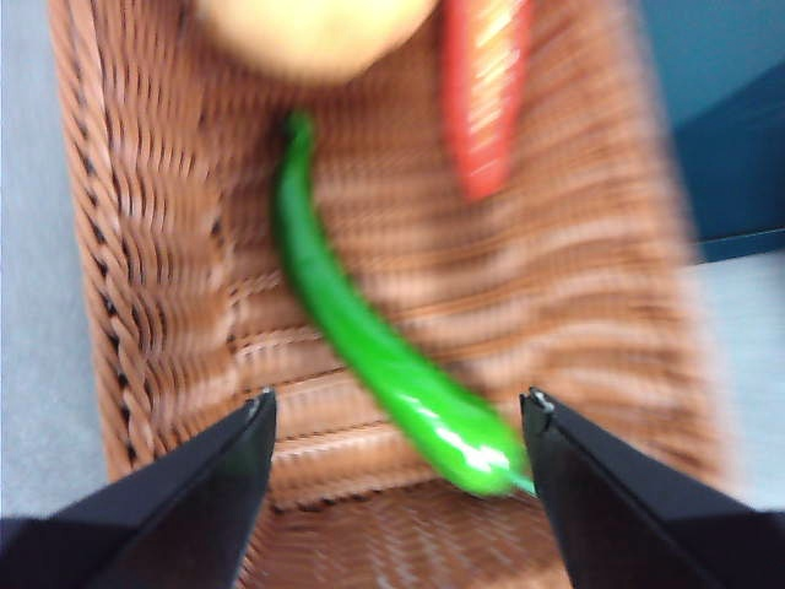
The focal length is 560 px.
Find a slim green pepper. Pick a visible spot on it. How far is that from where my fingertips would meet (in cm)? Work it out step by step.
Where the fingertips would meet: at (401, 407), depth: about 13.3 cm
Slim green pepper: at (374, 345), depth: about 19.8 cm
Forward = object depth - fingertip depth = 19.8 - 13.3 = 6.5 cm
Right of the fingertips: about -0.9 cm
Down from the fingertips: about -0.9 cm
Straight-line distance = sqrt(forward^2 + right^2 + down^2) = sqrt(6.5^2 + (-0.9)^2 + (-0.9)^2) = 6.6 cm
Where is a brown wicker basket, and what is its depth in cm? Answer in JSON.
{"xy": [149, 246], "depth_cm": 17.9}
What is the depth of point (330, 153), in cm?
23.3
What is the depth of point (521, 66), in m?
0.223
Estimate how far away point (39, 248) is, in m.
0.217
